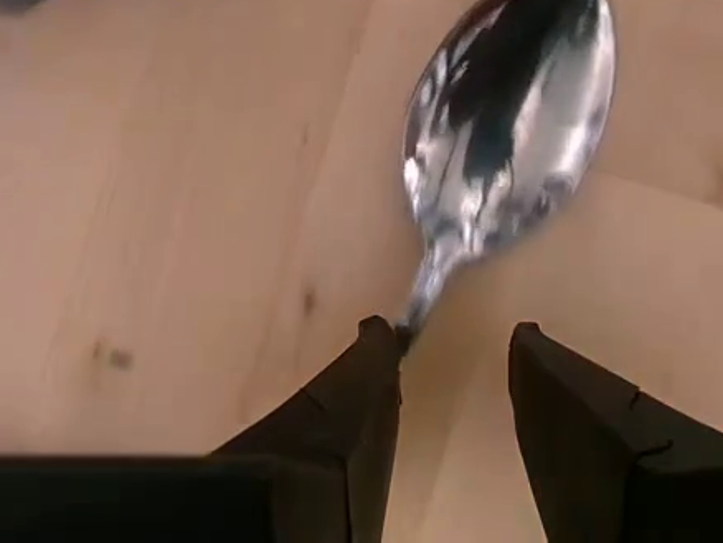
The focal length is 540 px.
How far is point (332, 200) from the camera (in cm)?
11.5
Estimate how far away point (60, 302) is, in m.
0.116
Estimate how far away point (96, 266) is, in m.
0.116
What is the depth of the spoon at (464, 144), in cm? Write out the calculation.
Actual size: about 3.6 cm
Edge pixels: (406, 115), (567, 195)
Size in the image = sqrt((567 - 406)^2 + (195 - 115)^2) = 180 px
Depth = focal length * actual size / size in the image = 540 * 3.6 / 180 = 10.8 cm
